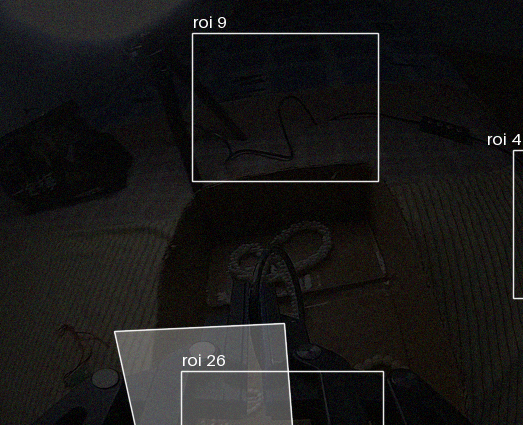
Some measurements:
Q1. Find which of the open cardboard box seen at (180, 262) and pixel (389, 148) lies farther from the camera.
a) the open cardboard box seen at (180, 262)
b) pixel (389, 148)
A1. b)

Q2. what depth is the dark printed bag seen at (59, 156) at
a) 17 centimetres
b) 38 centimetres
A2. b)

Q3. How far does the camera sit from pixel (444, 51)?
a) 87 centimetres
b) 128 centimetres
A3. b)

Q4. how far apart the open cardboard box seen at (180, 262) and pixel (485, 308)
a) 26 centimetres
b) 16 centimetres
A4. a)

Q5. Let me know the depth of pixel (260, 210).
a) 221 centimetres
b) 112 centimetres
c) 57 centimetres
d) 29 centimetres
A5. d)

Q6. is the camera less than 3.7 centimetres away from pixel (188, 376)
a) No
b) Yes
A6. a)

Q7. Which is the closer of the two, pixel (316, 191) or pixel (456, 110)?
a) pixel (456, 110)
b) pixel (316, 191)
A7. b)

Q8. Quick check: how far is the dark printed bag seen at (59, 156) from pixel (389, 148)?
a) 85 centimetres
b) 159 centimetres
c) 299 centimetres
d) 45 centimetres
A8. d)

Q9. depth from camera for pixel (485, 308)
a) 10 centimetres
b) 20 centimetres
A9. b)

